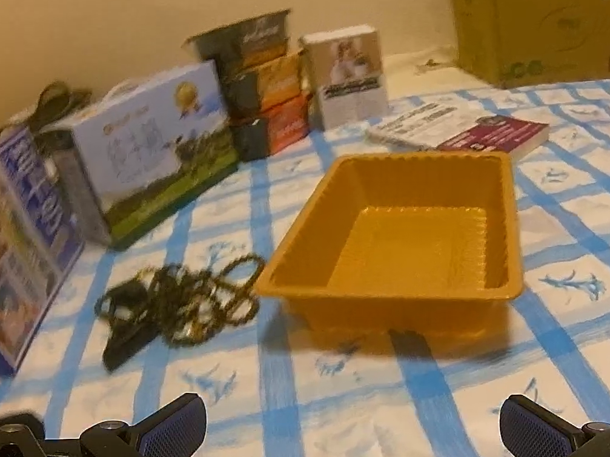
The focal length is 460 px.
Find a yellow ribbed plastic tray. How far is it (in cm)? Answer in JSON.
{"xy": [409, 241], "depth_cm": 49.6}
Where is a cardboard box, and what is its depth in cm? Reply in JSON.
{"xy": [540, 3], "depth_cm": 80.7}
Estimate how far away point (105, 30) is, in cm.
106.7
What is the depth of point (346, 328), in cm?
39.6
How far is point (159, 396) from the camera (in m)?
0.367
